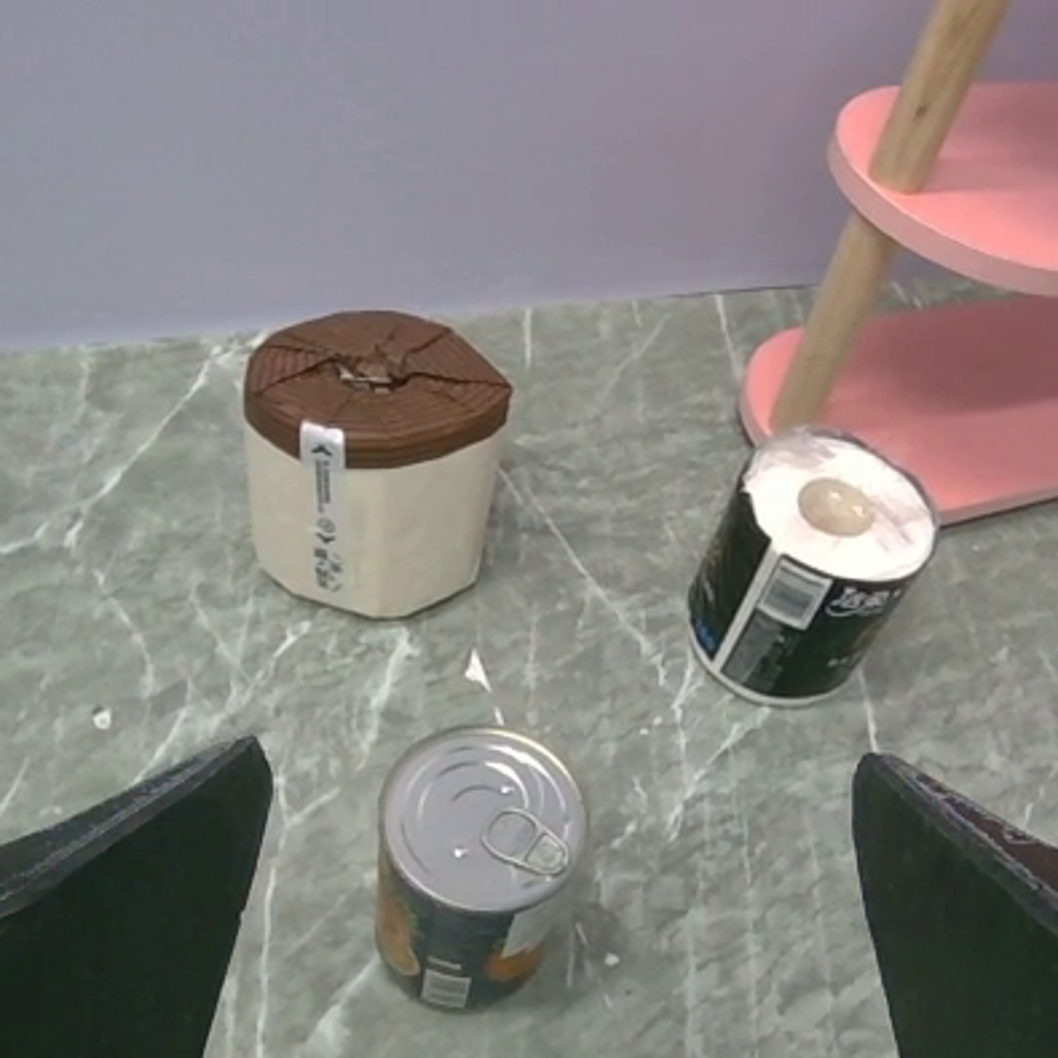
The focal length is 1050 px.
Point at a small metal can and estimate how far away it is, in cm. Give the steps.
Pixel: (483, 818)
Opposite edges: (378, 865), (571, 872)
Apparent span = √((571 - 378)² + (872 - 865)²) = 193 px
True span ≈ 6.6 cm
Distance from the camera = focal length · true span / apparent span = 1050 · 6.6 / 193 = 35.9 cm
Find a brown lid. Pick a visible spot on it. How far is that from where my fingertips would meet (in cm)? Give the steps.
Where the fingertips would meet: at (554, 774), depth ≈ 14.9 cm
Brown lid: at (413, 395), depth ≈ 48.3 cm
Ahead = object depth - fingertip depth = 48.3 - 14.9 = 33.4 cm
Right of the fingertips ≈ -7.8 cm
Down from the fingertips ≈ -13.5 cm
Total distance = √(ahead² + right² + down²) = √(33.4² + (-7.8)² + (-13.5)²) = 36.9 cm
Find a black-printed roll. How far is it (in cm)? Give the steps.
Pixel: (823, 537)
Opposite edges: (723, 682), (876, 453)
Apparent span = √((876 - 723)² + (682 - 453)²) = 275 px
True span ≈ 14.0 cm
Distance from the camera = focal length · true span / apparent span = 1050 · 14.0 / 275 = 53.5 cm
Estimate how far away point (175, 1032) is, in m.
0.120
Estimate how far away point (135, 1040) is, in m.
0.110
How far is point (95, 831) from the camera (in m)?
0.108
